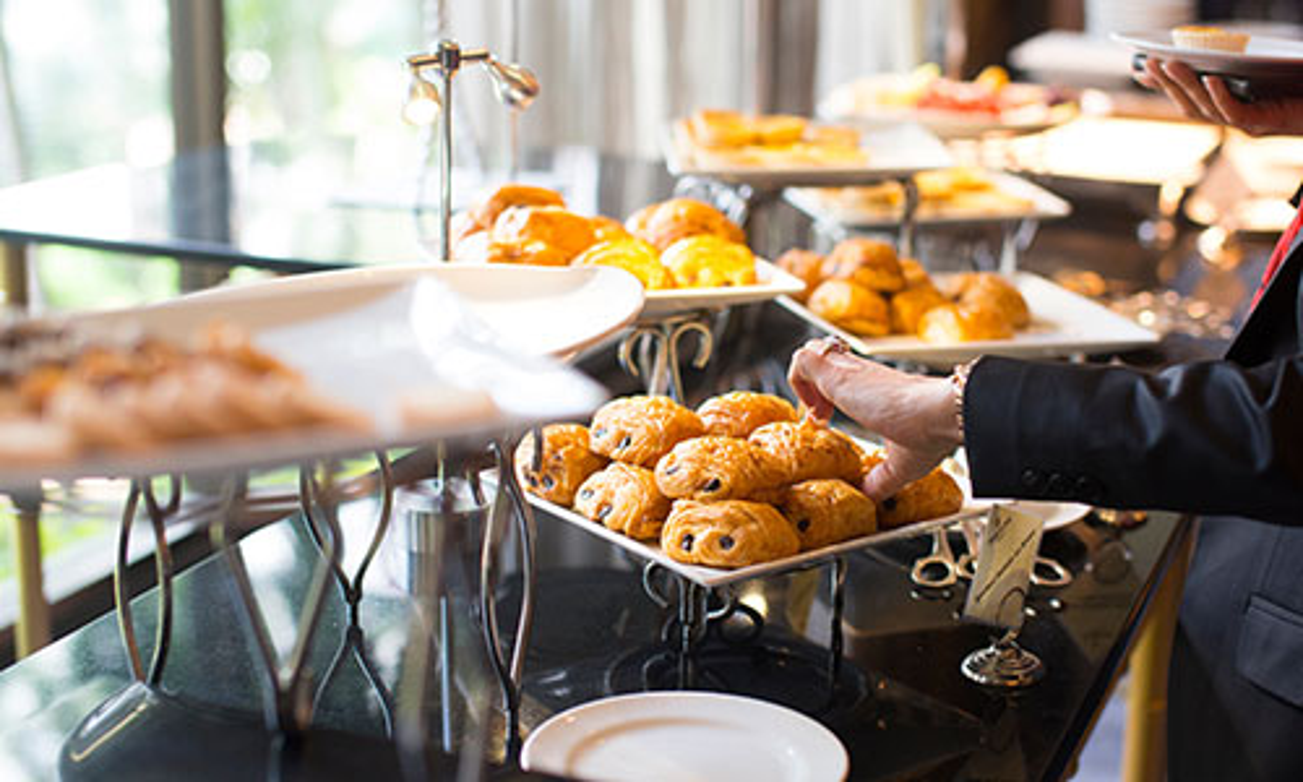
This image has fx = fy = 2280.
Estimate the camera's range to the spot at pixel 830,366. Report lengths in centimetres. Just the number.

147

How far back from the lens is the white square plate at 1038,340? Report lengths in centimetres. Just the number.

204

What distance separates the pile of pastry at 720,480 from the pastry at 728,535? Report lengths in centimetres. Just the number.

7

is the pastry at 728,535 more distant from the lens than the spot at pixel 939,319
Answer yes or no.

No.

What's the z-distance of the pile of pastry at 720,480 from the camera? Report lengths in centimetres. Just the number.

149

Along the viewing direction, how far away is the spot at pixel 665,493? Report lengths in centimetres. Just the number.

149

what depth is the spot at pixel 793,546 at
Report lengths in centimetres. Just the number.

145

